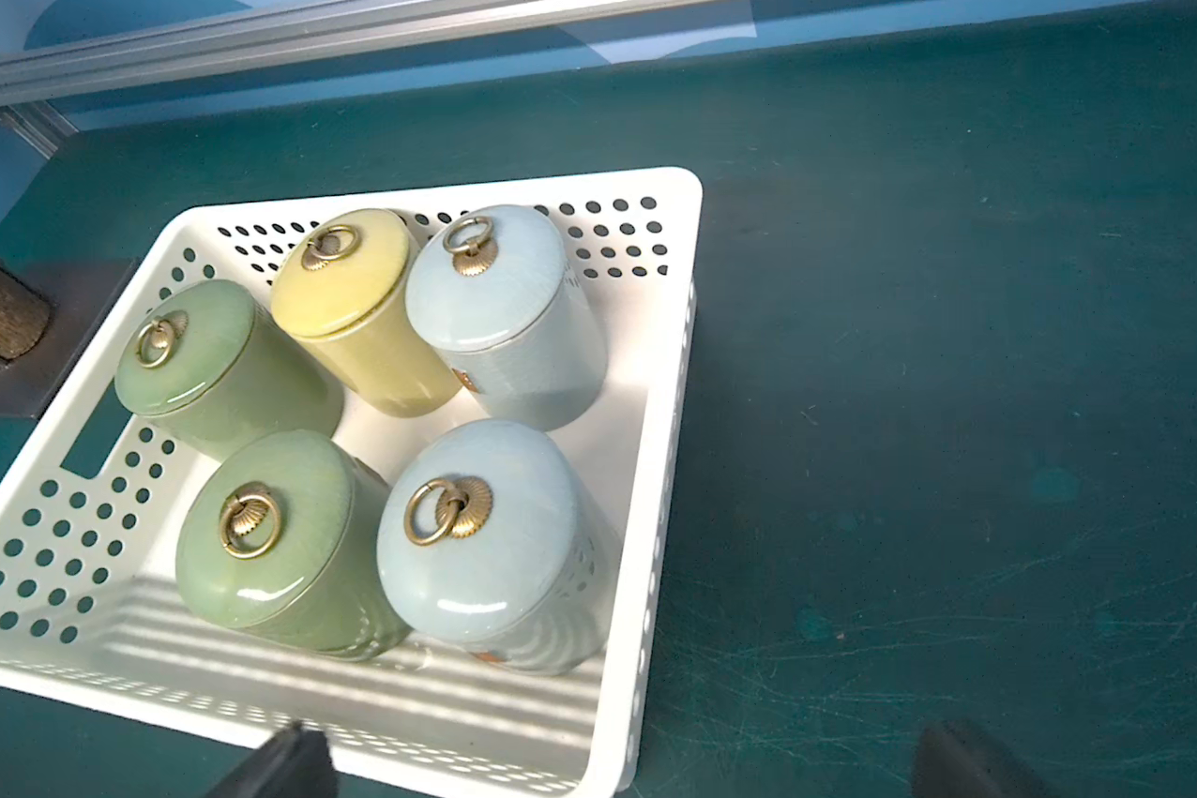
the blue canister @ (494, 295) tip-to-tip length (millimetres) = 111
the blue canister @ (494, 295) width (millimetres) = 71
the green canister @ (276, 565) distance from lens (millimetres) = 253
